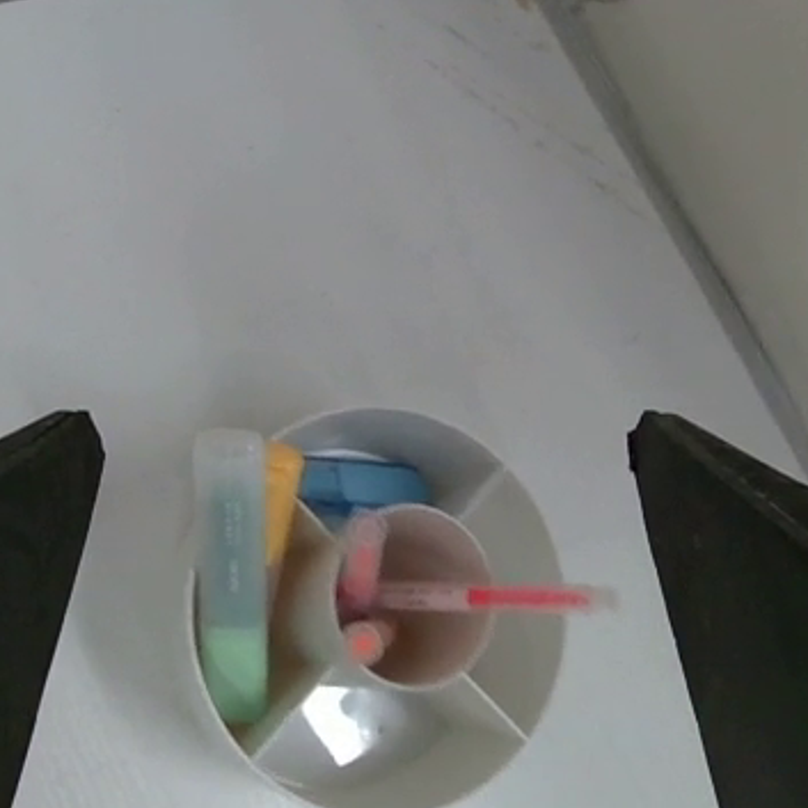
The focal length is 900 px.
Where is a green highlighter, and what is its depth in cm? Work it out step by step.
Location: (227, 454)
Edge pixels: (197, 577), (266, 576)
Apparent size = √((266 − 197)² + (577 − 576)²) = 69 px
Actual size ≈ 2.4 cm
Distance = focal length × actual size / apparent size = 900 × 2.4 / 69 = 31.3 cm
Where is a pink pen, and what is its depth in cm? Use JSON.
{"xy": [397, 596], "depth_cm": 32.6}
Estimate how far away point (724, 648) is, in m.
0.111
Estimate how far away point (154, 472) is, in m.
0.413
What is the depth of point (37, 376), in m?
0.409
